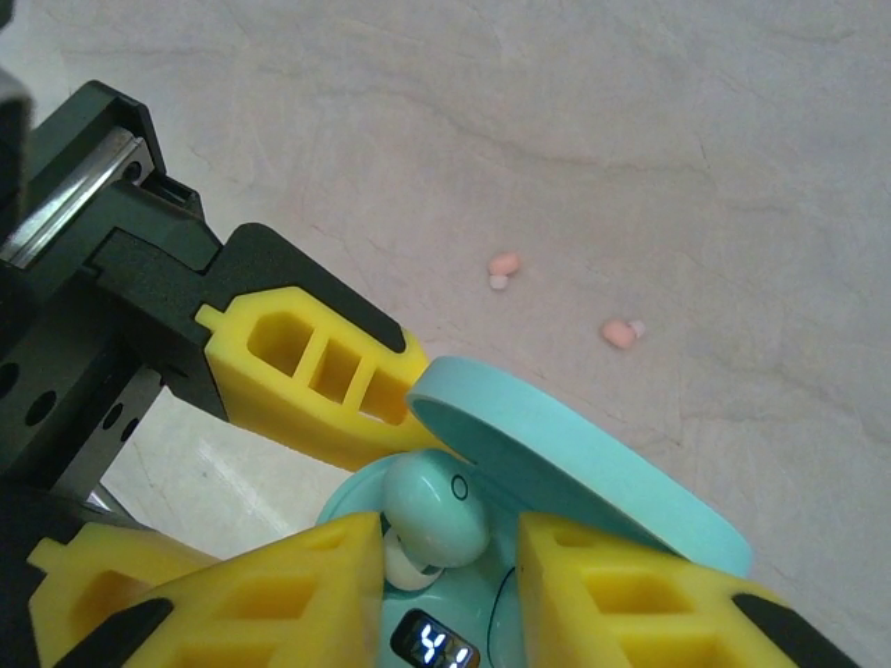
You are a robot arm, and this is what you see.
> Where is the shiny light blue earbud at 435,501 vertically in the frame compared to the tiny pale pink earbud at 503,265, up or down?
down
> does moving the shiny light blue earbud at 435,501 to the tiny pale pink earbud at 503,265 mean bringing it closer to the camera or farther from the camera?
farther
> Which side of the gripper jaws is the tiny pale pink earbud at 503,265 on in the image, right or left?
right
